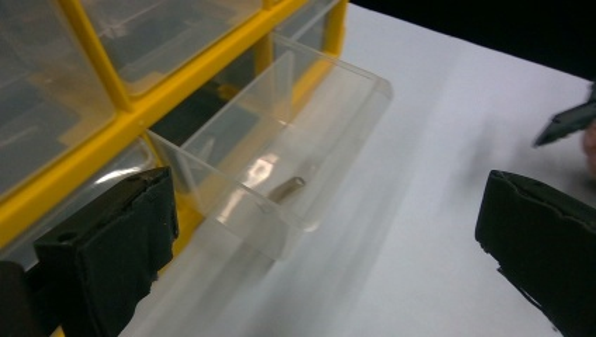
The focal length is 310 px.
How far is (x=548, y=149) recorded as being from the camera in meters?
0.311

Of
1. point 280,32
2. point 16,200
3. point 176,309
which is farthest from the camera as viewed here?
point 280,32

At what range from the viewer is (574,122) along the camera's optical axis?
0.210 meters

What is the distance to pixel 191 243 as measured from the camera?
230 millimetres

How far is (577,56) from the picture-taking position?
0.426 meters

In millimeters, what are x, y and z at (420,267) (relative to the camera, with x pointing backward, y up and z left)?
(-231, -75, -93)

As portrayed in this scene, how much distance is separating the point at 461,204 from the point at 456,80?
18.0cm

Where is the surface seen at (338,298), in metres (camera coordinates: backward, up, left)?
(-0.214, -0.091, -0.028)

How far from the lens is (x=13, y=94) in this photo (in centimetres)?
10.4

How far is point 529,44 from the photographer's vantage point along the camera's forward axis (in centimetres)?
44.4

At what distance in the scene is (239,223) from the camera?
0.186 meters

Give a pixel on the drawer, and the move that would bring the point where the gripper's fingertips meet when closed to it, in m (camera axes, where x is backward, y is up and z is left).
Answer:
(295, 148), offset (-0.179, 0.027, 0.012)

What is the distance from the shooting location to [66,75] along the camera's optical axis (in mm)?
116

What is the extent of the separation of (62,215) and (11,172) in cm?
2.7

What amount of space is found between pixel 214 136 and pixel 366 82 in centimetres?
10.6

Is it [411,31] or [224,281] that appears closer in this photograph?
[224,281]

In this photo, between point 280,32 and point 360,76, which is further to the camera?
point 280,32

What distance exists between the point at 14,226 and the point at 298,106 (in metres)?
0.198
